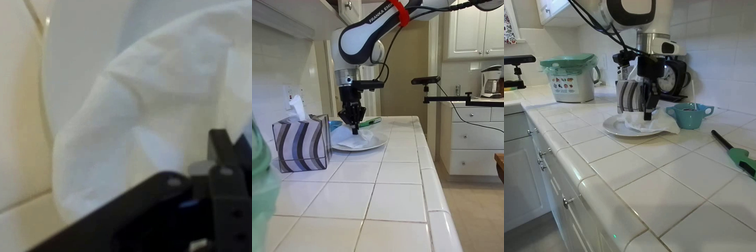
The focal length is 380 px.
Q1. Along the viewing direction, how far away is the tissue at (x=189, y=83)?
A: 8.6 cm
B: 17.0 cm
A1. B

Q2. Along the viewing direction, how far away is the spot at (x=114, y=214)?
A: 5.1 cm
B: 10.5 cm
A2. B

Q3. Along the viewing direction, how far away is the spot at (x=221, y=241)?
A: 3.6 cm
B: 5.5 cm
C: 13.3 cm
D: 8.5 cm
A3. D

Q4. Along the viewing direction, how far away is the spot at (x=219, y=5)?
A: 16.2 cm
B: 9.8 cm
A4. A

